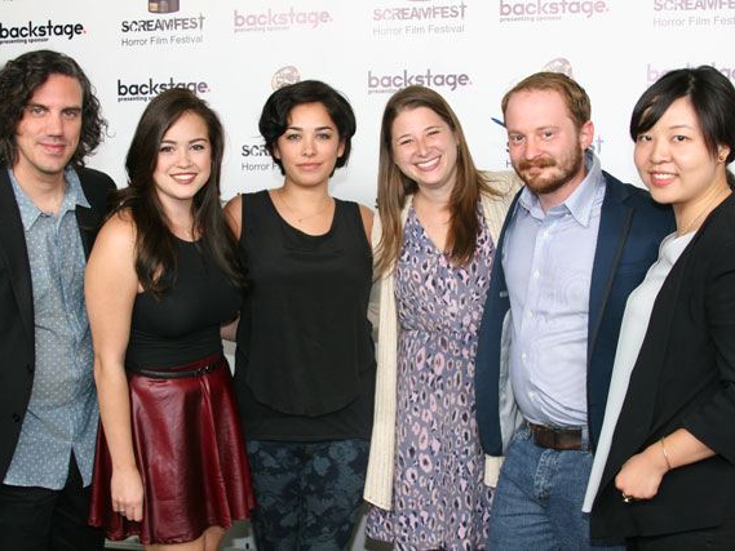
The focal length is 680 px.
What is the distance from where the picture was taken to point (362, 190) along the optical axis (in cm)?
310

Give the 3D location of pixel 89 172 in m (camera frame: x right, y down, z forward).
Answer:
(-0.91, -0.34, 2.21)

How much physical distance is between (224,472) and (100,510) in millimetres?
351

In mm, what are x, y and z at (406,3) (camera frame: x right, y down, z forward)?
(170, -1194, 2964)

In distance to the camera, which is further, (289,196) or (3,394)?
(289,196)

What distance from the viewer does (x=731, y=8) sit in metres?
2.81

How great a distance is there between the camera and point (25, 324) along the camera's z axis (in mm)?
1820

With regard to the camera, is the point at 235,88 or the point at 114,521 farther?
the point at 235,88

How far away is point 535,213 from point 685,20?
1.56 meters

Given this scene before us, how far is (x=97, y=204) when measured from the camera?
6.85ft

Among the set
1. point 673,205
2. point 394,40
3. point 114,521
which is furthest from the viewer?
point 394,40

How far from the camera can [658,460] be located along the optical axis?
4.63 ft

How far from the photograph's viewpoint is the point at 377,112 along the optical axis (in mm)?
3024

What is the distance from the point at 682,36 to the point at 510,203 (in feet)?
4.39

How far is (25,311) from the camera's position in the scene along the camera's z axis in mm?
1816

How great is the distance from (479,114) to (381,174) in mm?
925

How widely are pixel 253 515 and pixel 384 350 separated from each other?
0.65 metres

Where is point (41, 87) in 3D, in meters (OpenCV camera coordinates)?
(-0.93, -0.54, 1.92)

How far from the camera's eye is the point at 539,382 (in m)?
1.78

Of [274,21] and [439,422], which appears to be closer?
[439,422]

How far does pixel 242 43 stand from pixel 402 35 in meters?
0.74

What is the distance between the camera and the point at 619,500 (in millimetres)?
1506

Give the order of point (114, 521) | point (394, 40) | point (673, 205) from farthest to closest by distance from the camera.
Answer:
point (394, 40) > point (114, 521) > point (673, 205)
